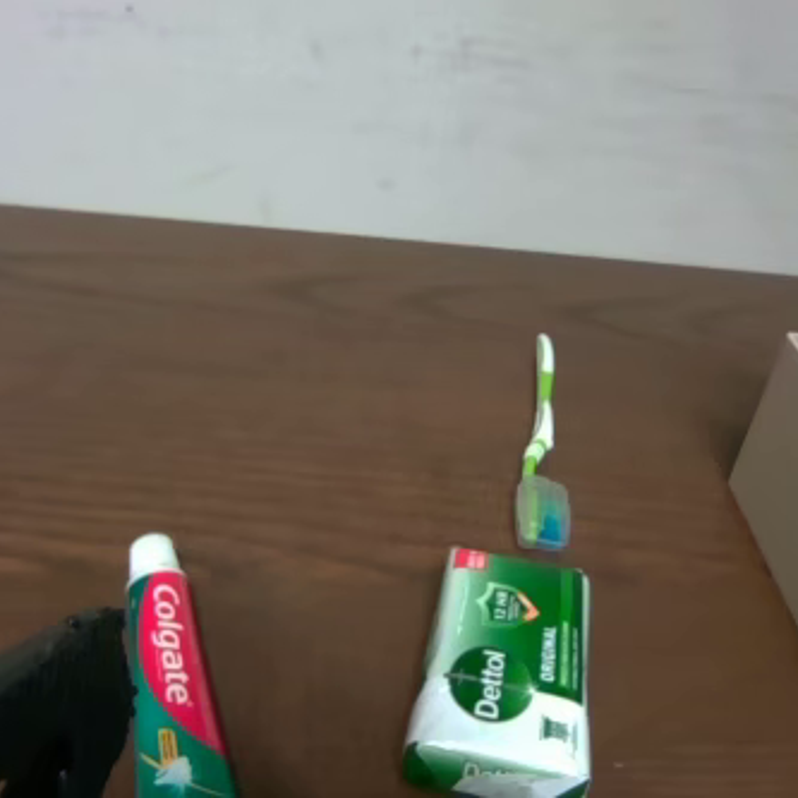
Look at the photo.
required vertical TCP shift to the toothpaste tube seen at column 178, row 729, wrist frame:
130 mm down.
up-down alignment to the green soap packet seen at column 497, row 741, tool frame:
134 mm down.
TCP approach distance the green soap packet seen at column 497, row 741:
92 mm.
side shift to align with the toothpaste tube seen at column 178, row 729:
93 mm to the left.
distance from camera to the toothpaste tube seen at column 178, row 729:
236 mm.
